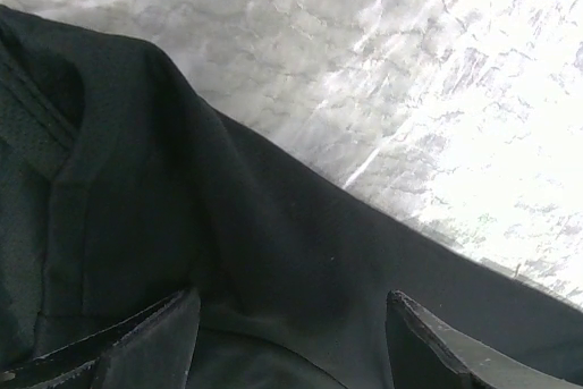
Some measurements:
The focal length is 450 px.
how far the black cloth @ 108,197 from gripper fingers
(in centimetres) around 6.4 cm
